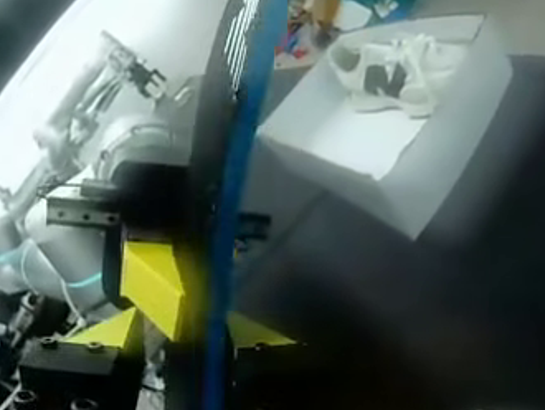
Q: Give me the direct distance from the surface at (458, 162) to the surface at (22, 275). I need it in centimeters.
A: 65.4 centimeters.
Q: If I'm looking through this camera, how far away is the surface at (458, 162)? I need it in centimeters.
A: 37.4 centimeters.
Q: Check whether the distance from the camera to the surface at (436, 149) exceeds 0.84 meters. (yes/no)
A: No.
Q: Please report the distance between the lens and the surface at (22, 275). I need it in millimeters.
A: 457 millimeters.
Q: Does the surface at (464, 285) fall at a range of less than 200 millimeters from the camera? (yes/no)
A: No.
